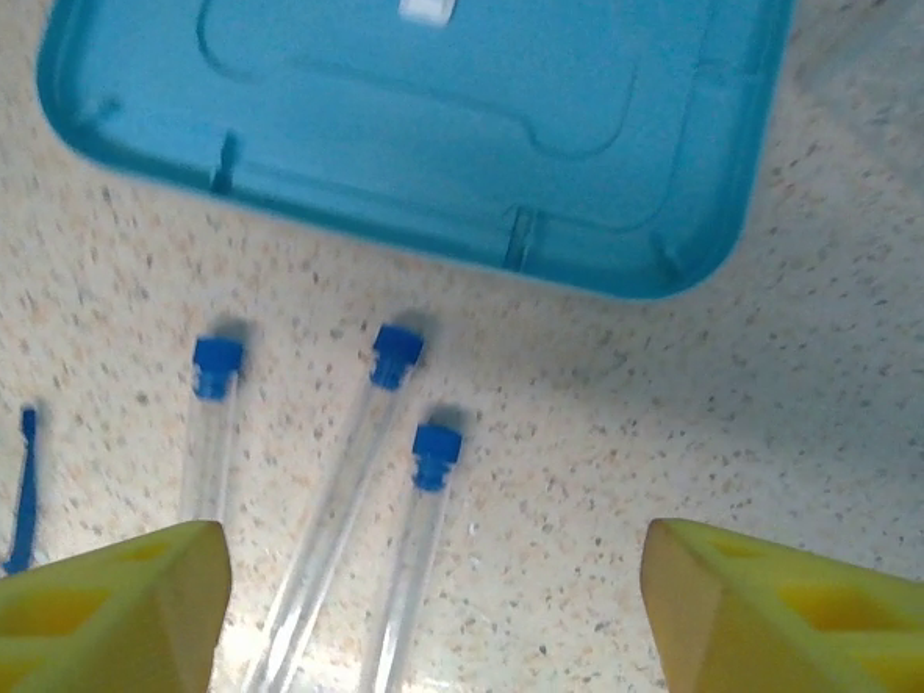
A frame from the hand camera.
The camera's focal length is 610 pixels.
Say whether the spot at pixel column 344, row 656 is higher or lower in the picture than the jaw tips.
lower
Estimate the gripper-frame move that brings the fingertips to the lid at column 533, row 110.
0.036 metres to the right, 0.044 metres up, 0.159 metres forward
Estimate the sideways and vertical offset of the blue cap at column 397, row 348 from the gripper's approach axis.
0.011 metres to the left, 0.025 metres down
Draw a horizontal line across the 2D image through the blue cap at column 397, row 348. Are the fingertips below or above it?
below
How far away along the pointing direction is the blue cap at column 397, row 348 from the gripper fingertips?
0.111 metres
